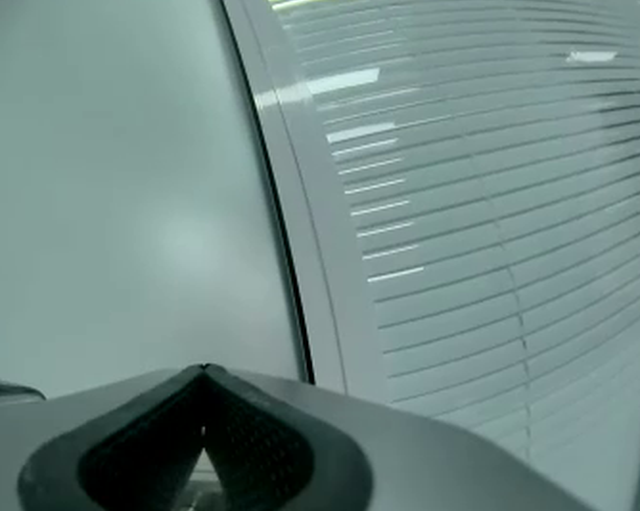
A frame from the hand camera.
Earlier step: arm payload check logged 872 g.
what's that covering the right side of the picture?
window blinds
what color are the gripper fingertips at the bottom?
black or dark grey
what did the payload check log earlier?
872 g
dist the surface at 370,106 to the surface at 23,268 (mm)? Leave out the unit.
479
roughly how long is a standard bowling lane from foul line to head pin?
It's about 18.3 metres, or 60 feet.
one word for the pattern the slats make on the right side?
stripes
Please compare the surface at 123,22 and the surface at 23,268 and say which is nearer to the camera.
surface at 23,268
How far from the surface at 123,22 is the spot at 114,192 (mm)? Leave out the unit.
317
